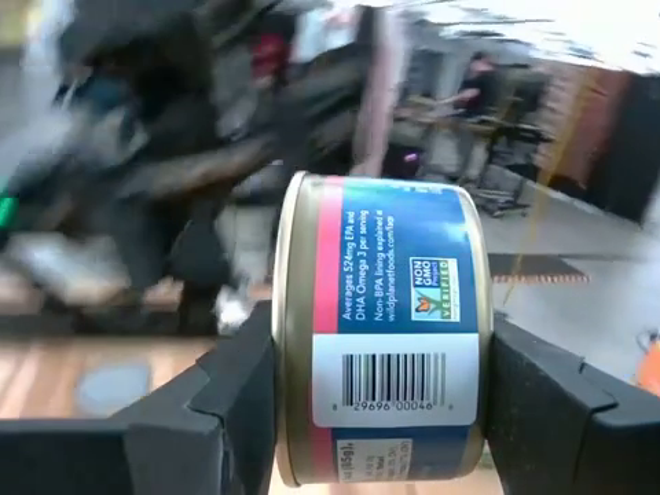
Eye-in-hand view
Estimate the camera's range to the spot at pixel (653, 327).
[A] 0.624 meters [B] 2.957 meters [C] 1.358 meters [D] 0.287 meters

B

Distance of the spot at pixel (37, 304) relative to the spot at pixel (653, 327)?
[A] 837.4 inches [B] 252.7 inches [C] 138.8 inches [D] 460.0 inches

C

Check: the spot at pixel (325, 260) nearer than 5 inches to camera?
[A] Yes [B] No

A

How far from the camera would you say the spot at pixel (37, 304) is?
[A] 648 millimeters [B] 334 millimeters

A

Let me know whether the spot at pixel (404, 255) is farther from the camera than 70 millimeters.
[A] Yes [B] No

A

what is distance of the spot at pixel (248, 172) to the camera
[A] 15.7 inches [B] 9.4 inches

B

